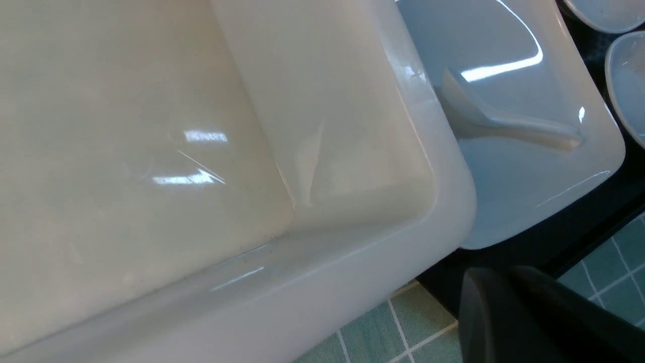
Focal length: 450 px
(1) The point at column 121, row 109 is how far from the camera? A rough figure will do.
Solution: about 0.30 m
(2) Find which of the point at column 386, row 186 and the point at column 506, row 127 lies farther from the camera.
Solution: the point at column 506, row 127
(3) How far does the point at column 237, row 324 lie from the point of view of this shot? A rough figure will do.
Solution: about 0.16 m
